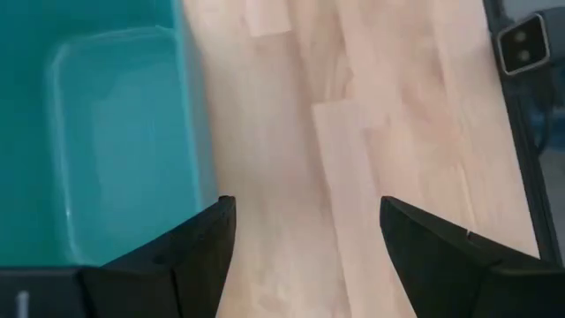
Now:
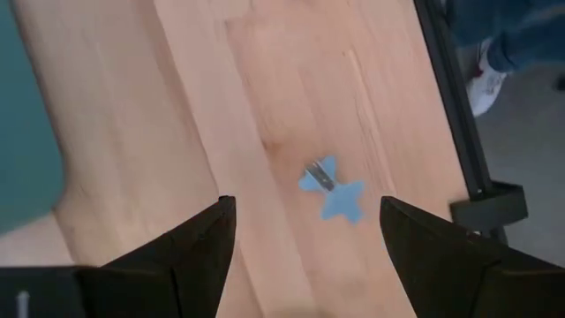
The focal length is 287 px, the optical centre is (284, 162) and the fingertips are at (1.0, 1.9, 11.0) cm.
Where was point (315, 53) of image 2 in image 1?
[433, 163]
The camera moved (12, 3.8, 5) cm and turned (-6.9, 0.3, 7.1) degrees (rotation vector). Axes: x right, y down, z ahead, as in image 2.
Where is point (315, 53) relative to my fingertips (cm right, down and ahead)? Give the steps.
Same point in image 1: (433, 163)
Lens distortion: small
Without the rotation = (433, 163) rotated by (6.9, -0.3, -7.1) degrees = (430, 110)
Parallax in x = 430 - 315 = 115 px
Pixels from centre = 430 - 284 = 146 px
Depth = (focal length * move right - pixels from centre * move ahead) / parallax = (287 * 12 - 146 * 5) / 115 = (3444 - 730) / 115 = 2714 / 115 = 23.6 cm
Right of the camera = (x - centre x) * depth / focal length = (315 - 284) * 23.6 / 287 = 2.5 cm
Down from the camera = (y - centre y) * depth / focal length = (53 - 162) * 23.6 / 287 = -9.0 cm
From the fingertips = (right, down, depth) - fingertips = (2.5, -9.0, 23.6) - (1.0, 1.9, 11.0) = (1.5, -10.9, 12.6) cm
Is that point where the fingertips would close? no
